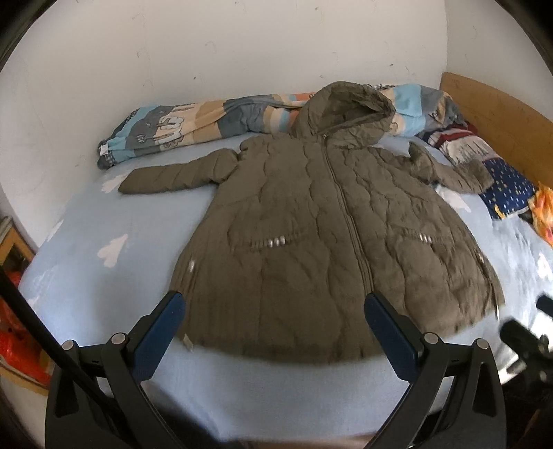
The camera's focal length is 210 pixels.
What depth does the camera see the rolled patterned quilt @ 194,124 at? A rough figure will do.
73cm
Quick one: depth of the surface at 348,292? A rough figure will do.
26cm
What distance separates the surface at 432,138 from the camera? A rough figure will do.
70cm
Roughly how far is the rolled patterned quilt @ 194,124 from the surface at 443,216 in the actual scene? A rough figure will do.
87cm
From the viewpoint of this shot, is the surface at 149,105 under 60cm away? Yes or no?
no
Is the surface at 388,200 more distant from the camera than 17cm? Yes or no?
yes
